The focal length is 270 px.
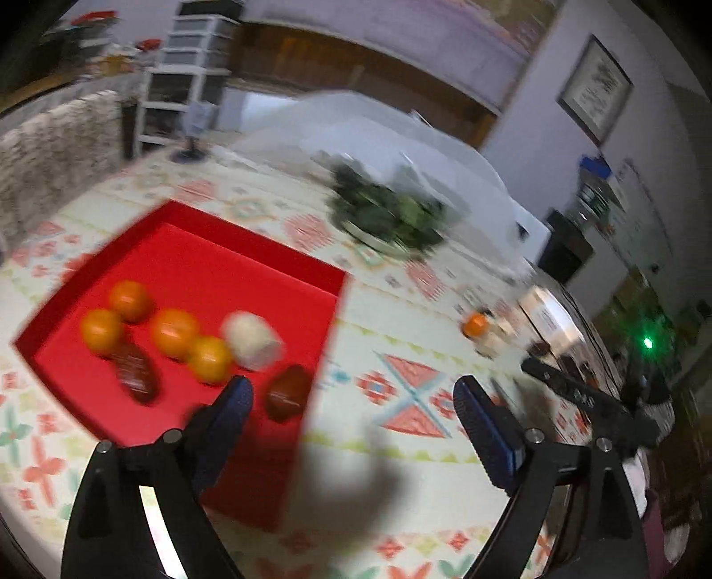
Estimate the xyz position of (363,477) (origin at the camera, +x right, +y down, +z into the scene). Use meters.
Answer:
(0.007, 0.130, 0.172)

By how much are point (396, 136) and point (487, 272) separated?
1.177ft

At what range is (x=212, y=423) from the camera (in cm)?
7.2

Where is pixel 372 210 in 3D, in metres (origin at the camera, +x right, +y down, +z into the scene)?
(0.025, -0.124, 0.355)

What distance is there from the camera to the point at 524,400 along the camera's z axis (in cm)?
30.1

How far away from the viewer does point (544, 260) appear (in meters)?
1.363

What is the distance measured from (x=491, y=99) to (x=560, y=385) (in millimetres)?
1527

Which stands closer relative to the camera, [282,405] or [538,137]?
[282,405]

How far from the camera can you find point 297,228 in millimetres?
357

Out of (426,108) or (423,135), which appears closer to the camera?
(423,135)

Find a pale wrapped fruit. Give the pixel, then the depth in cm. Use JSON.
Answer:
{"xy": [252, 341], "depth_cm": 17.5}

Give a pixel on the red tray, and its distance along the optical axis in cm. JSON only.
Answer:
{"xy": [267, 250], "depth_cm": 26.6}

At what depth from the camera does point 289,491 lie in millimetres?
147

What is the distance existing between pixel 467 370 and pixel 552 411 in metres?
0.187

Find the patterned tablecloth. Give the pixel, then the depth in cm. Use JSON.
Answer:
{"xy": [401, 312], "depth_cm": 32.0}

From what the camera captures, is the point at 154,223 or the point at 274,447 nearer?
the point at 274,447

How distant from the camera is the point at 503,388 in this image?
30.2cm

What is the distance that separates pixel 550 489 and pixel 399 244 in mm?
394

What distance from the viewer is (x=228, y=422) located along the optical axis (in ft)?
0.267

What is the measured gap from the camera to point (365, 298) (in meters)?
0.313
